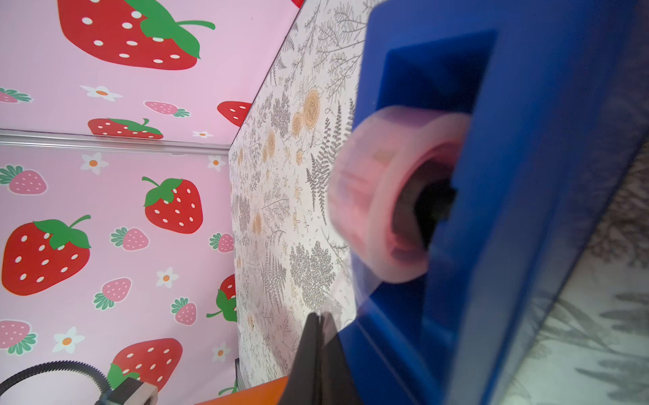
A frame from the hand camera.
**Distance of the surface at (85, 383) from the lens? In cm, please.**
64.4

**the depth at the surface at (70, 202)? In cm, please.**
65.9

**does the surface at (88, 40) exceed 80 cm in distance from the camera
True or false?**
false

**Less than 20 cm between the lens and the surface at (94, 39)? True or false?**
false

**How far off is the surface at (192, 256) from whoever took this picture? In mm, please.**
798

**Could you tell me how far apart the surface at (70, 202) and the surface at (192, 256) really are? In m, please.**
0.358

